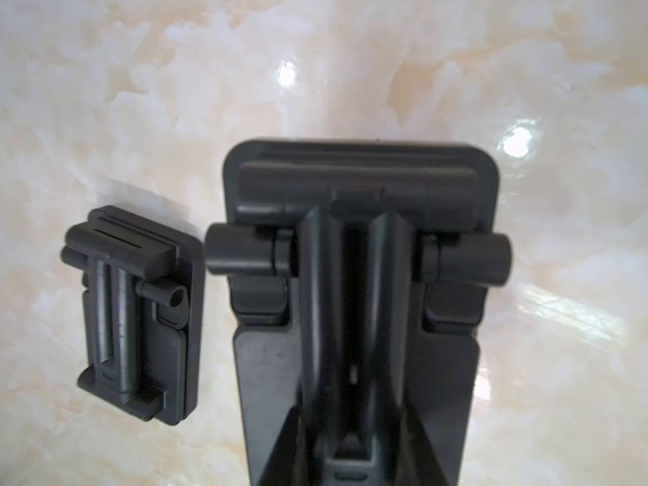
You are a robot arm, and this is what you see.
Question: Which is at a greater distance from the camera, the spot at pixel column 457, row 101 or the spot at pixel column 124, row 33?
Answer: The spot at pixel column 124, row 33.

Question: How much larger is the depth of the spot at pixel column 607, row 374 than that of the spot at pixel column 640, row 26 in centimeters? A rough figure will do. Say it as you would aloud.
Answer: Three centimetres.

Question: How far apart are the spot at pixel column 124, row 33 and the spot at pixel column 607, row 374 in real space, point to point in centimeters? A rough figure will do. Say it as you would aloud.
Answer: Twenty-four centimetres.

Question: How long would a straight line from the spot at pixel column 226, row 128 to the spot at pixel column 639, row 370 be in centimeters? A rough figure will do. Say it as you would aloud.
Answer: Nineteen centimetres.

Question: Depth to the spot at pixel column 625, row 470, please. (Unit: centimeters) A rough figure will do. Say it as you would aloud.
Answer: Thirteen centimetres.

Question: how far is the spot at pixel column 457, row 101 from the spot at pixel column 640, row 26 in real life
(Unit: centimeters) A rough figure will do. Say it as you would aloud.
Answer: Six centimetres.

